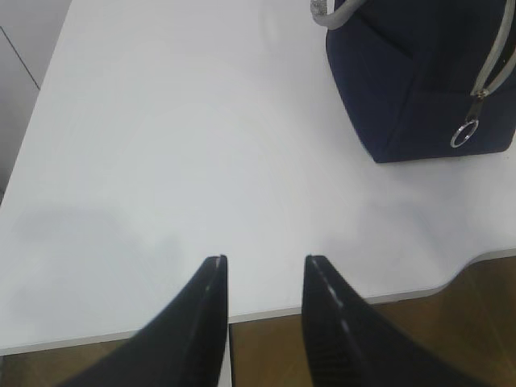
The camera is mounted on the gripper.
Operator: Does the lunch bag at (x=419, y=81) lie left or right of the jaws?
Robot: right
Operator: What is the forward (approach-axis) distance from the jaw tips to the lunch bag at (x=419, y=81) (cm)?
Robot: 23.6
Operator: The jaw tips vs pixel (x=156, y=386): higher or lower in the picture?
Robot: higher
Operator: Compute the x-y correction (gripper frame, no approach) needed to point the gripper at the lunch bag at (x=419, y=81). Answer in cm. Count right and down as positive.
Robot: (12.8, -3.1)
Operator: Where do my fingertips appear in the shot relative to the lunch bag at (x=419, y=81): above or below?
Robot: below
